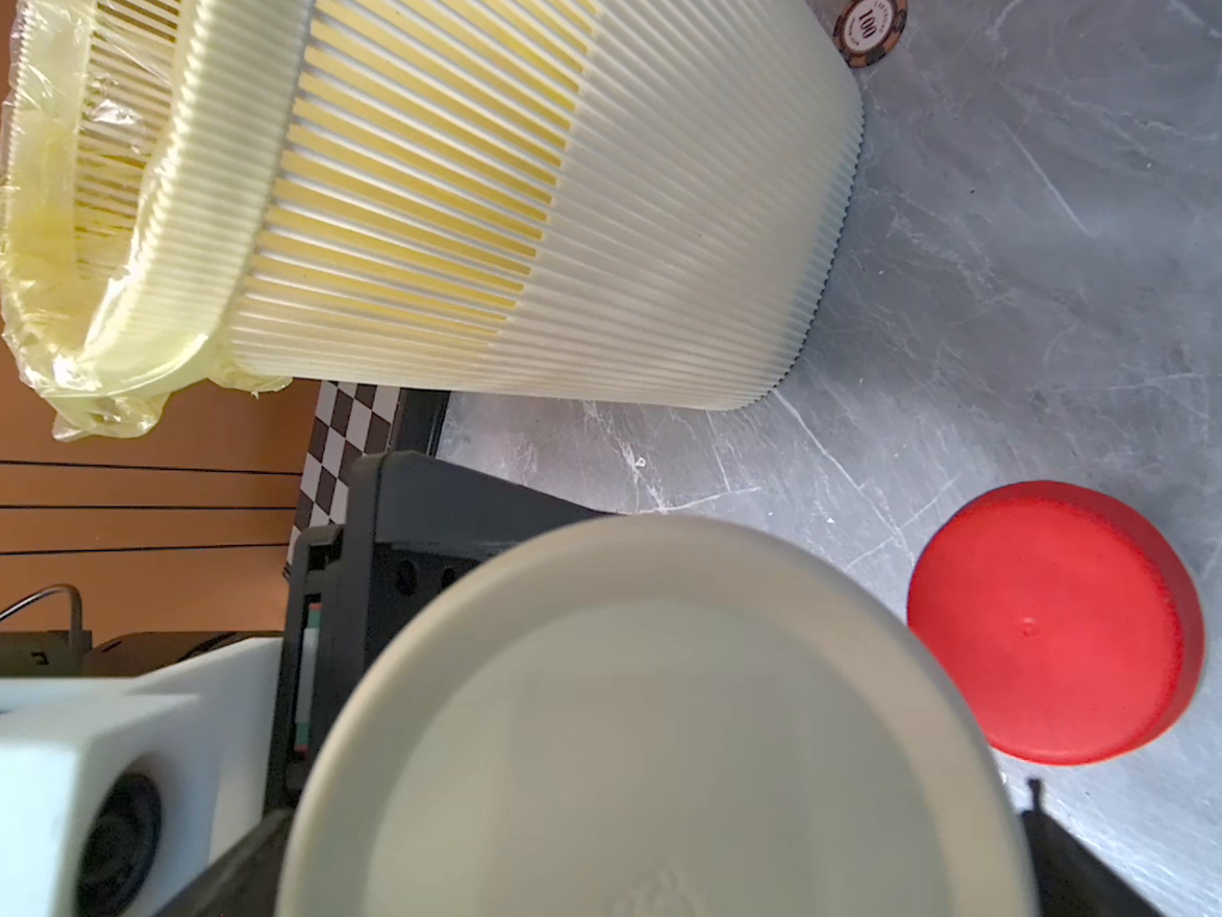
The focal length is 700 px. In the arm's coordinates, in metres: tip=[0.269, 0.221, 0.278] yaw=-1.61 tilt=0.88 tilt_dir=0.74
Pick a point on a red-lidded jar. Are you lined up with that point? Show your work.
Red-lidded jar: pixel (1058, 619)
Where the gripper would land if lowered straight down: (963, 693)
Gap right in the picture ≈ 0.025 m
Gap up in the picture ≈ 0.021 m
Picture right, in the arm's axes = (cos(yaw), sin(yaw)) = (cos(-1.61), sin(-1.61)) = (-0.039, -0.999)
Picture up, in the arm's axes = (-sin(yaw), cos(yaw)) = (0.999, -0.039)
Move = gap right × picture right + gap up × picture up = 0.025 × (-0.039, -0.999) + 0.021 × (0.999, -0.039) = (0.020, -0.026) m
Goal = tip + move = (0.269, 0.221) + (0.020, -0.026) = (0.289, 0.195) m
Length of the move = √(0.020² + (-0.026)²) = 0.033 m
Lined up (within 0.02 m)? 0.033 ≥ 0.02, so no
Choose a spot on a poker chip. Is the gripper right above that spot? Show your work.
Poker chip: pixel (870, 23)
Where the gripper would land if lowered straight down: (963, 693)
Gap right in the picture ≈ -0.074 m
Gap up in the picture ≈ 0.293 m
Picture right, in the arm's axes = (cos(yaw), sin(yaw)) = (cos(-1.61), sin(-1.61)) = (-0.039, -0.999)
Picture up, in the arm's axes = (-sin(yaw), cos(yaw)) = (0.999, -0.039)
Move = gap right × picture right + gap up × picture up = -0.074 × (-0.039, -0.999) + 0.293 × (0.999, -0.039) = (0.296, 0.062) m
Goal = tip + move = (0.269, 0.221) + (0.296, 0.062) = (0.565, 0.283) m
Length of the move = √(0.296² + 0.062²) = 0.302 m
Lined up (within 0.02 m)? 0.302 ≥ 0.02, so no
